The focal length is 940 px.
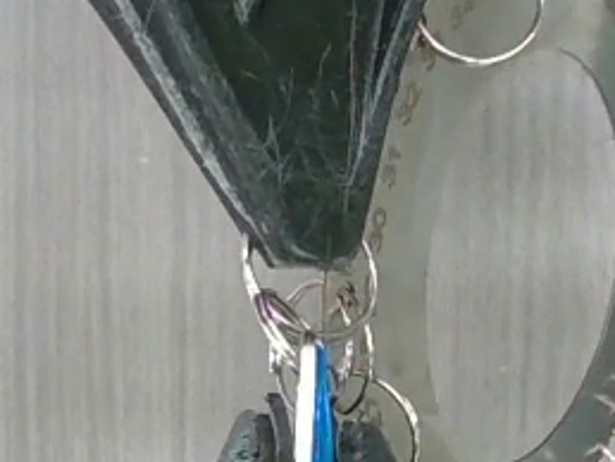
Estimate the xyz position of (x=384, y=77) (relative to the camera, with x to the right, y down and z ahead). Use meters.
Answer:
(0.011, -0.021, 0.131)

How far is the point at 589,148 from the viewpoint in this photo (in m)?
0.361

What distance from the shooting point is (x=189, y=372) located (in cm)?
42.0

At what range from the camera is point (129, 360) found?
0.432 m

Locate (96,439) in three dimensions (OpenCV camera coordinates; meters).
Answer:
(-0.099, 0.098, 0.436)

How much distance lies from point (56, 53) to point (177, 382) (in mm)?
166

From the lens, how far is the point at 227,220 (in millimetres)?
417

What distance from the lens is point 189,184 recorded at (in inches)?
16.71

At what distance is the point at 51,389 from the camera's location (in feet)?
1.468

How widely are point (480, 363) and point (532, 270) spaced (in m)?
0.043

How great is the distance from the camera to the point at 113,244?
1.438 ft

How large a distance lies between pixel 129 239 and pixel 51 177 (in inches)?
2.07

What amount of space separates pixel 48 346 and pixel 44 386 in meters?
0.020

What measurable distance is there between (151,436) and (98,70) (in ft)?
0.563

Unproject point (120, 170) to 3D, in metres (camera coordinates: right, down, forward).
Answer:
(-0.086, -0.027, 0.439)

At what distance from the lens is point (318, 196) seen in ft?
0.422

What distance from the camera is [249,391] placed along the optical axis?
1.341ft
